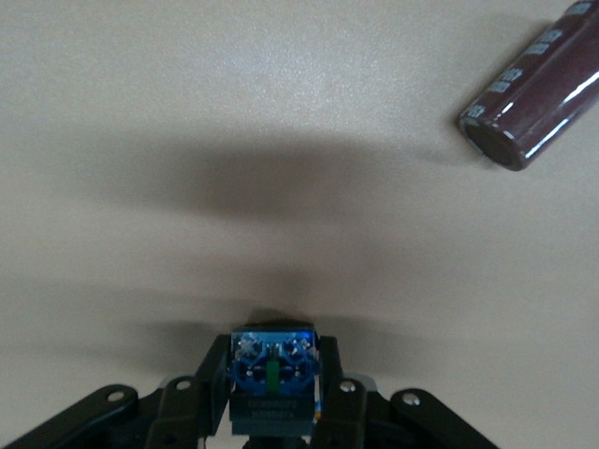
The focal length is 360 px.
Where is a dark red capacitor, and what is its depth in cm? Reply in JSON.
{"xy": [533, 104], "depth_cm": 11.8}
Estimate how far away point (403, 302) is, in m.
0.16
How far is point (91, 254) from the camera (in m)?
0.16
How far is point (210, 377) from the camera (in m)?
0.12
